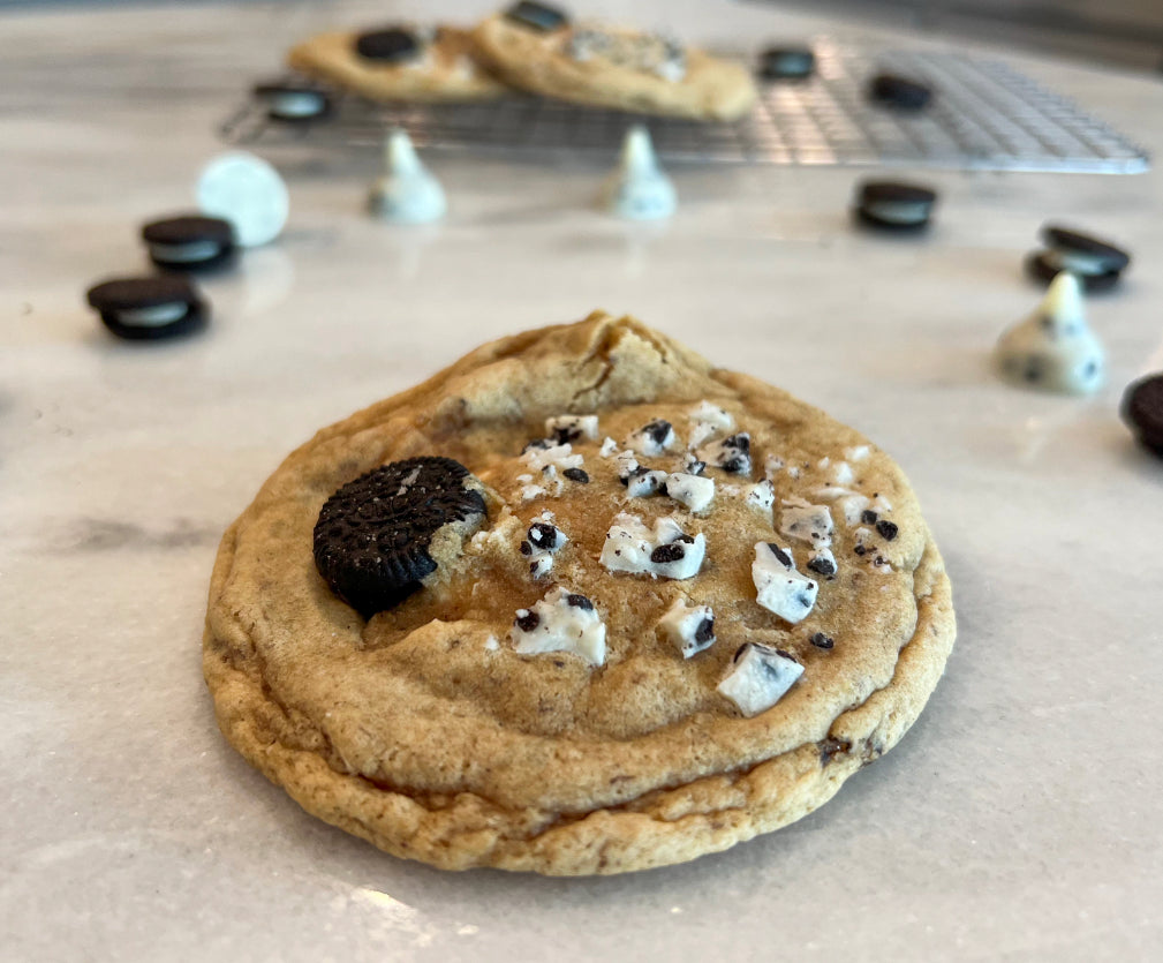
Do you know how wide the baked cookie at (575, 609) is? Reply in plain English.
About 4.3 in.
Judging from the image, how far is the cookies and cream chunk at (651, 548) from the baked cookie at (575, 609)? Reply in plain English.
approx 0.7 in
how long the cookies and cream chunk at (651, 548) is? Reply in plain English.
I'd say 0.6 in.
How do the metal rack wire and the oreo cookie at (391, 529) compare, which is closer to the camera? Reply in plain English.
I'd say the oreo cookie.
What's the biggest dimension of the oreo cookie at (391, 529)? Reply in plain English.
It's about 1.1 in long.
